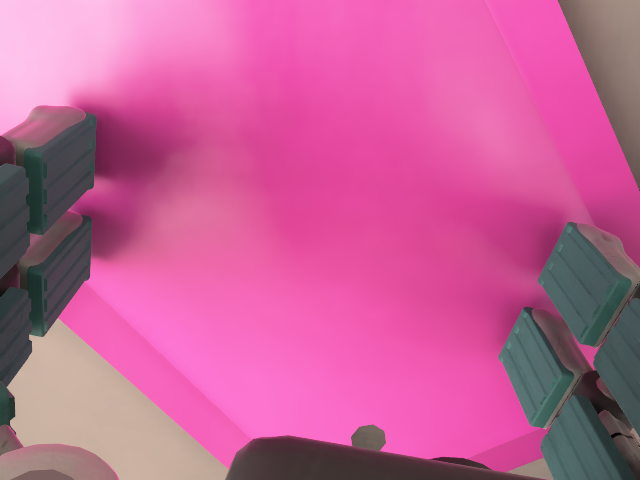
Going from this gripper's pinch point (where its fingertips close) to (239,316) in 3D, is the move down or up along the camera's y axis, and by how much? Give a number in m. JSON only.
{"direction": "down", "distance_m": 0.020}

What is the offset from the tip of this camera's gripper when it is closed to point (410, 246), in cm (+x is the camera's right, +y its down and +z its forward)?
(2.4, -0.1, 0.0)

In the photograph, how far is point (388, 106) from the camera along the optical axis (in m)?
0.132

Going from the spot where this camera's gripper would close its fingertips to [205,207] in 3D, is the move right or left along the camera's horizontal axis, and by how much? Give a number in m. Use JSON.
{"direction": "left", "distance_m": 0.030}

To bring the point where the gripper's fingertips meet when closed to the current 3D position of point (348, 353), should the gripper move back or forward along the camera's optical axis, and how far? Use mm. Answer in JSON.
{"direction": "forward", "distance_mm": 19}

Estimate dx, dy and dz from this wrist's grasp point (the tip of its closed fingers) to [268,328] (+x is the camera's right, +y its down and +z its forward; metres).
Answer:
(-0.016, 0.024, 0.015)

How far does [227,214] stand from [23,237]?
0.168 feet

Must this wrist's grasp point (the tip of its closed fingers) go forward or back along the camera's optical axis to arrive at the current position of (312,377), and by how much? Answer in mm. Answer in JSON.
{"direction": "forward", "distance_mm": 25}

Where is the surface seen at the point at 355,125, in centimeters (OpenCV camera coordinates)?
(0.9, -2.8, 13.4)

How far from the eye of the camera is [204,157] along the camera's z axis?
138mm

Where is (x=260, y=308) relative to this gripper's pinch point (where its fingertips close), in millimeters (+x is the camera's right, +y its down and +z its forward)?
(-18, 18, 11)

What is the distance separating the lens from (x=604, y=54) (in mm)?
137

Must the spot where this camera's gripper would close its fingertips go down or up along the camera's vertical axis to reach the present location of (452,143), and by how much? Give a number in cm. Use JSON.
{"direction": "up", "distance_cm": 2.6}

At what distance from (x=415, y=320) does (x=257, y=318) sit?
0.046 m

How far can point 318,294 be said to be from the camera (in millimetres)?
157

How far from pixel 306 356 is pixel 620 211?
0.320ft

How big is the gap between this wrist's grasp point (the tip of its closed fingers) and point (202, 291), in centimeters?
3.7

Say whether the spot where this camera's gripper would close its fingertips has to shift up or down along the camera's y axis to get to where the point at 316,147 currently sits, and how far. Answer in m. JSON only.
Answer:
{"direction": "up", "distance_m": 0.025}

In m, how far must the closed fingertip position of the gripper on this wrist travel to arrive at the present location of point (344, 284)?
0.013

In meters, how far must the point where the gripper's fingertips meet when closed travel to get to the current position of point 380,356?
0.043
